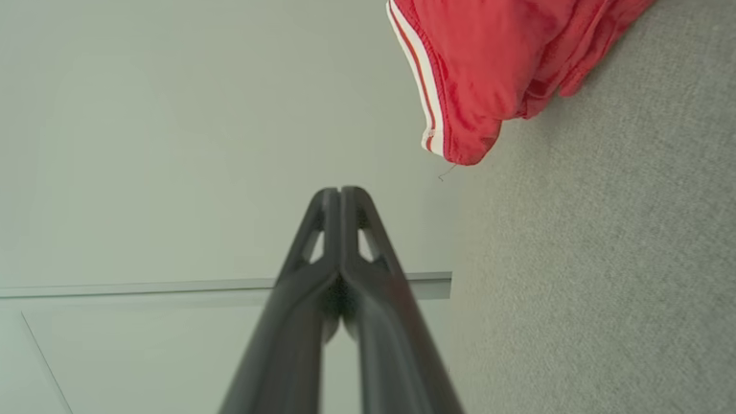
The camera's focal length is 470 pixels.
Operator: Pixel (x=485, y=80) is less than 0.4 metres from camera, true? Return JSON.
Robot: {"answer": true}
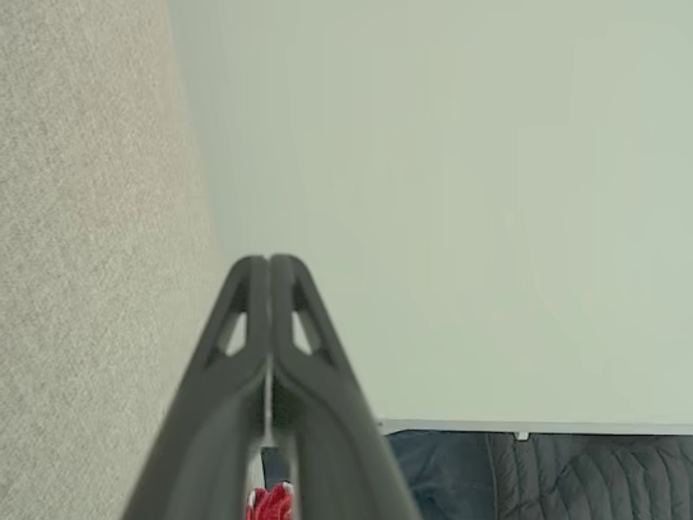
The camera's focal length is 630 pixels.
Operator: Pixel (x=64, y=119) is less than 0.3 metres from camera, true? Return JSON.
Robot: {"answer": true}
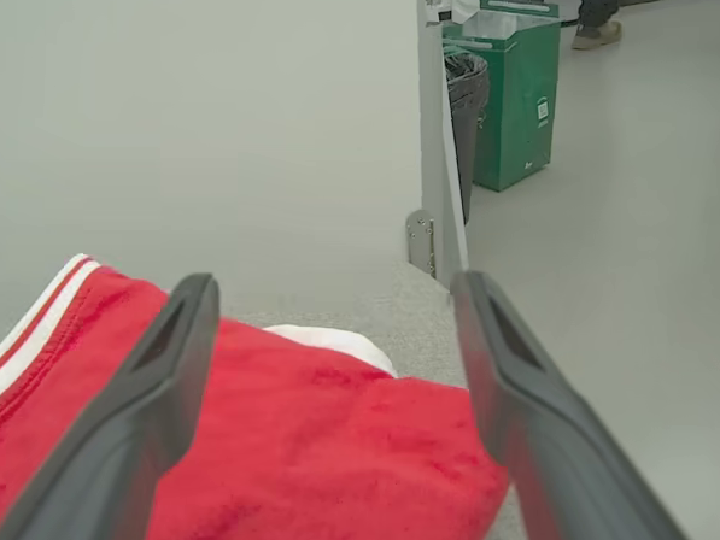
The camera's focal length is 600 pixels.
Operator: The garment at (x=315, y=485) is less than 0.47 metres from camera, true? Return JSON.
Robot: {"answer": true}
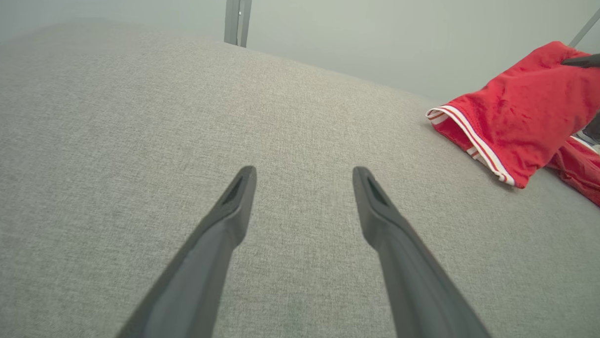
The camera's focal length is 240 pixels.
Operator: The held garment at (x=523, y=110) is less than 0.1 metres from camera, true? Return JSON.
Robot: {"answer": false}
